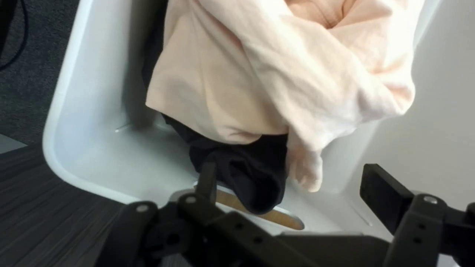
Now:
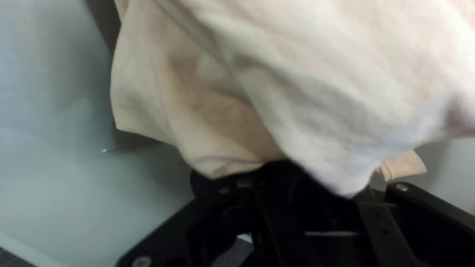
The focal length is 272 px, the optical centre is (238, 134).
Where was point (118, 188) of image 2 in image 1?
[140, 158]
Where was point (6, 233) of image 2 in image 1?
[92, 182]
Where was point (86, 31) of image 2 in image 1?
[129, 38]
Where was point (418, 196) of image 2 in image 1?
on the gripper
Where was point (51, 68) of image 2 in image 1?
[109, 64]
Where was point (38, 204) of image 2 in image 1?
[97, 165]
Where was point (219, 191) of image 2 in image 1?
on the gripper
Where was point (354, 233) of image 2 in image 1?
on the gripper
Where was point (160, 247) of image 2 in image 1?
on the gripper
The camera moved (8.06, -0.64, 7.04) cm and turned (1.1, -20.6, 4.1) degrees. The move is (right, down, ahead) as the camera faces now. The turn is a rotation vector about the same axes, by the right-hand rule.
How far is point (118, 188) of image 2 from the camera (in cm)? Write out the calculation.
Match in image 1: (140, 158)
Lens distortion: small
Without the rotation = (140, 158) rotated by (-1.1, 20.6, -4.1) degrees = (244, 165)
Parallax in x = 244 − 118 = 126 px
Pixels from centre = 244 − 238 = 6 px
Depth = (focal length × move right − pixels from centre × move ahead) ÷ parallax = (272 × 8.06 − 6 × 7.04) ÷ 126 = (2192.32 − 42.24) ÷ 126 = 2150.08 ÷ 126 = 17.1 cm
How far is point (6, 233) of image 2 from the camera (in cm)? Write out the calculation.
Match in image 1: (92, 182)
Lens distortion: small
Without the rotation = (92, 182) rotated by (-1.1, 20.6, -4.1) degrees = (205, 188)
Parallax in x = 205 − 6 = 199 px
Pixels from centre = 205 − 238 = -33 px
Depth = (focal length × move right − pixels from centre × move ahead) ÷ parallax = (272 × 8.06 − (-33) × 7.04) ÷ 199 = (2192.32 − (-232.32)) ÷ 199 = 2424.64 ÷ 199 = 12.2 cm
